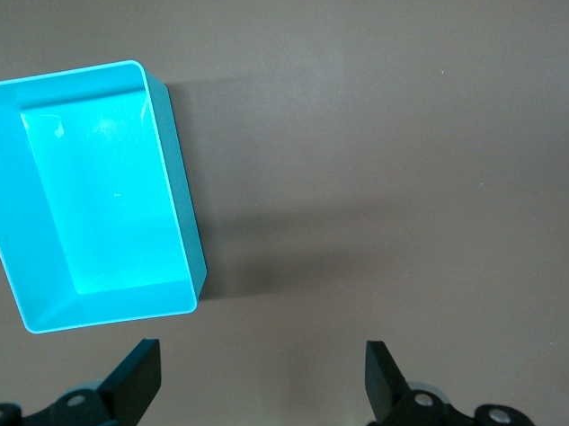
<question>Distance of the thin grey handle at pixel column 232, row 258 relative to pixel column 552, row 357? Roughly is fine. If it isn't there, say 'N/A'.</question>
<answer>N/A</answer>
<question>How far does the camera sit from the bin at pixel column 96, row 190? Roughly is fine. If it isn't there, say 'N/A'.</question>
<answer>Approximately 53cm</answer>
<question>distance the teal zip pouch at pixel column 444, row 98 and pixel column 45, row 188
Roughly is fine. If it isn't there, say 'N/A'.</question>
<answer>N/A</answer>
